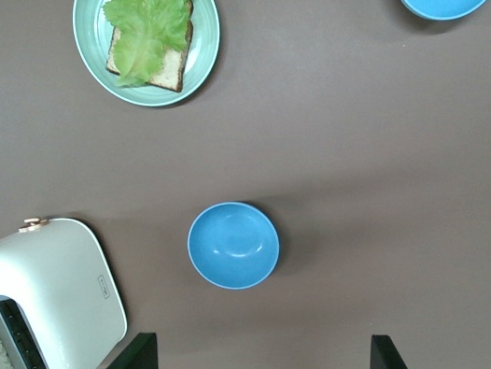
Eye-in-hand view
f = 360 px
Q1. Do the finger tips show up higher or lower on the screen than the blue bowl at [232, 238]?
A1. In the picture, the finger tips appear lower than the blue bowl at [232, 238].

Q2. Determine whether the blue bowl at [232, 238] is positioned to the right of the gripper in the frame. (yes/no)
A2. no

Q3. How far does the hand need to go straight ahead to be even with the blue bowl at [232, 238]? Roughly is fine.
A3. About 16 in along the axis.

